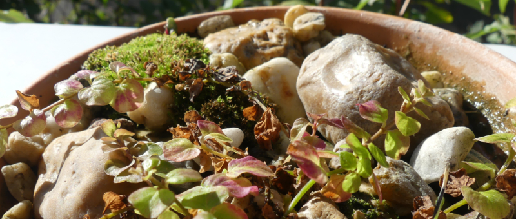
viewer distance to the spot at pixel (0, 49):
0.337 metres
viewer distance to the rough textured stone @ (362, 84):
0.224 metres
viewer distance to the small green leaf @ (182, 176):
0.159 metres
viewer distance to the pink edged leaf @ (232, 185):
0.164 metres
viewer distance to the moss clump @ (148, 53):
0.267 metres
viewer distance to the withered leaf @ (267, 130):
0.211 metres
